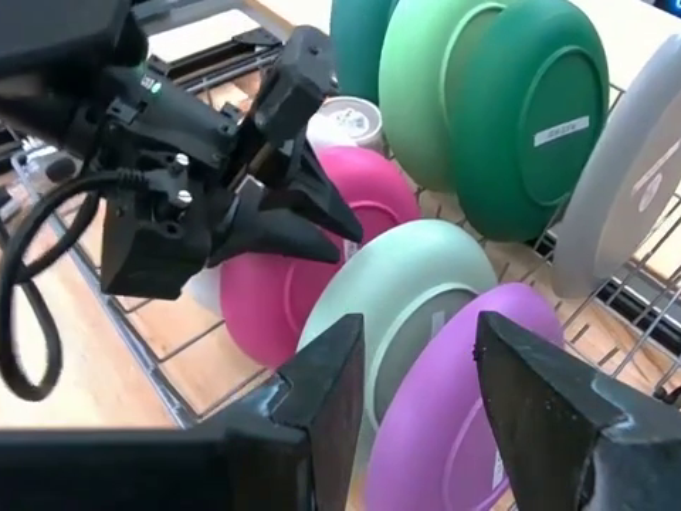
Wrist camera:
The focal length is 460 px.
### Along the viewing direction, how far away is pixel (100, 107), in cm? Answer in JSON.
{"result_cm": 21.1}

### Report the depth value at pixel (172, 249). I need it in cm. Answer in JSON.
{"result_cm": 19.8}

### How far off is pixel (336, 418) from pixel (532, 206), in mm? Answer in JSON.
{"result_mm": 420}

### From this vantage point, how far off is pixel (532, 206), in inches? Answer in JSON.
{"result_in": 17.1}

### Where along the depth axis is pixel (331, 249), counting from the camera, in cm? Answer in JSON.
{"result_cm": 29.5}

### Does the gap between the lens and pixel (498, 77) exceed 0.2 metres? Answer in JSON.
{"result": true}

